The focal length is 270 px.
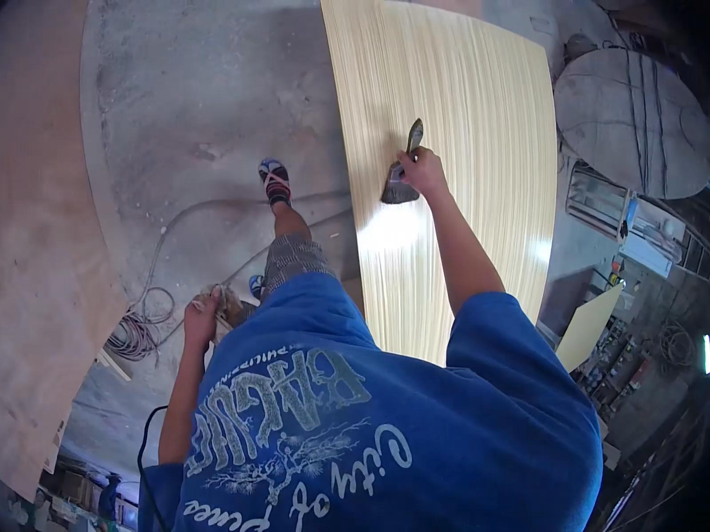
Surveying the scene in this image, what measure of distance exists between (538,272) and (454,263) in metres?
0.80

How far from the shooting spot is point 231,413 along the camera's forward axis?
0.726ft

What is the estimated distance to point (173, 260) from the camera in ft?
3.72

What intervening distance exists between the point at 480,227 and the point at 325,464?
74.6 centimetres

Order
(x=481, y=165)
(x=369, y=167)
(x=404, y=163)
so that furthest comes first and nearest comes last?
(x=481, y=165) → (x=369, y=167) → (x=404, y=163)

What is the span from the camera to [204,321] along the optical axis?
451 millimetres

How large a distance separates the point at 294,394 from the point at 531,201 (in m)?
0.94

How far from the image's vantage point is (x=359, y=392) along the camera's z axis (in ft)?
0.78

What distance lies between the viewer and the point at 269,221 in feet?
3.87

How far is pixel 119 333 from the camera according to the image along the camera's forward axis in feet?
3.84

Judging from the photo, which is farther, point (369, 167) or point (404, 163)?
point (369, 167)

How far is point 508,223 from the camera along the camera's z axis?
778 mm

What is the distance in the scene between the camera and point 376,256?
2.205 feet

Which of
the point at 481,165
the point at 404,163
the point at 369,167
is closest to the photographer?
the point at 404,163

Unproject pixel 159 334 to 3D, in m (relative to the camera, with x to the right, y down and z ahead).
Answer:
(-1.136, 0.404, 1.256)

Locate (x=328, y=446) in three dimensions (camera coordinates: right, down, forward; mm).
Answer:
(-18, 144, 182)

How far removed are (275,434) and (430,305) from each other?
660mm

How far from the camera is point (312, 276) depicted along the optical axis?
545 millimetres

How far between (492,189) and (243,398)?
0.79 meters

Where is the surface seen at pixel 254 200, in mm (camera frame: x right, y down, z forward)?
(-440, -294, 1125)

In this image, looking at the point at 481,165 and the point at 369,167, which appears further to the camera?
the point at 481,165

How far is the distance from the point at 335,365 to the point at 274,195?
0.97 metres
